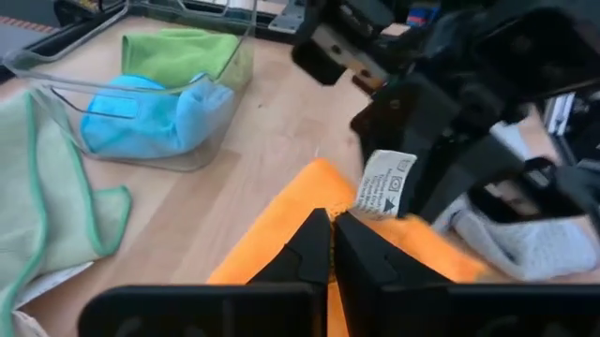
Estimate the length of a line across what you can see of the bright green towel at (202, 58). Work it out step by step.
True span: about 16.5 cm
Edges: (122, 56), (251, 60)
Span in the image = sqrt((251 - 122)^2 + (60 - 56)^2) = 129 px
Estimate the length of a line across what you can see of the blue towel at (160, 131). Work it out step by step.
True span: about 6.5 cm
Edges: (154, 93), (164, 156)
Span in the image = sqrt((164 - 154)^2 + (156 - 93)^2) = 64 px
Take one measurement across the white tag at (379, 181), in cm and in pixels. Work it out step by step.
True span: about 1.9 cm
Edges: (363, 176), (402, 189)
Span in the image = sqrt((402 - 363)^2 + (189 - 176)^2) = 41 px
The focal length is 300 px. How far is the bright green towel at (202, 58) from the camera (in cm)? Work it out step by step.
Depth = focal length * true span / span in the image = 300 * 16.5 / 129 = 38.4 cm
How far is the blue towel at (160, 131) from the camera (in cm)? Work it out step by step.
Depth = focal length * true span / span in the image = 300 * 6.5 / 64 = 30.5 cm
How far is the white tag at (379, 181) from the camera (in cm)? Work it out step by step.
Depth = focal length * true span / span in the image = 300 * 1.9 / 41 = 13.9 cm
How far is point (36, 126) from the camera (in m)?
0.32
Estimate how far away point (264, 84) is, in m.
0.44
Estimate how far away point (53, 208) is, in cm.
26.1
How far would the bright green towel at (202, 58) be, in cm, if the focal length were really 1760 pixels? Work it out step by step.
Depth = focal length * true span / span in the image = 1760 * 16.5 / 129 = 225.1 cm
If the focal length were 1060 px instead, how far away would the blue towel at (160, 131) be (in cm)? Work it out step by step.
Depth = focal length * true span / span in the image = 1060 * 6.5 / 64 = 107.7 cm
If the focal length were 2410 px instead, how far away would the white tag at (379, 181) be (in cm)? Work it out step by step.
Depth = focal length * true span / span in the image = 2410 * 1.9 / 41 = 111.7 cm
